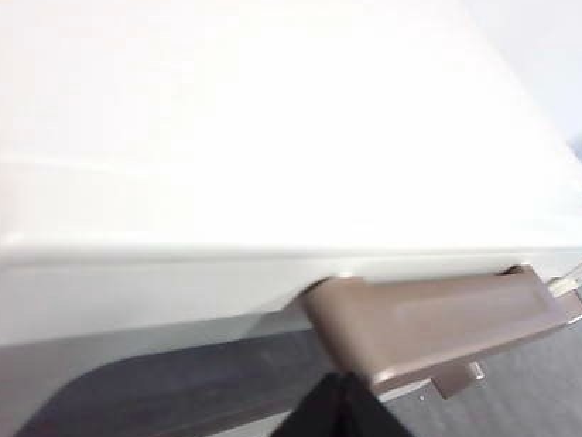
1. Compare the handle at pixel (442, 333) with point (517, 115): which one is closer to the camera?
The handle at pixel (442, 333)
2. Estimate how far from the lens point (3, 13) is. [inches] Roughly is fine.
4 inches
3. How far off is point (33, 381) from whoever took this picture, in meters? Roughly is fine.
0.13 meters
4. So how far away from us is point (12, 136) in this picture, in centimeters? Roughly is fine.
10 centimeters
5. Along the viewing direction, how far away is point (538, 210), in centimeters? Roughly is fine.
25 centimeters
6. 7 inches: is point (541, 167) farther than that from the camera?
Yep
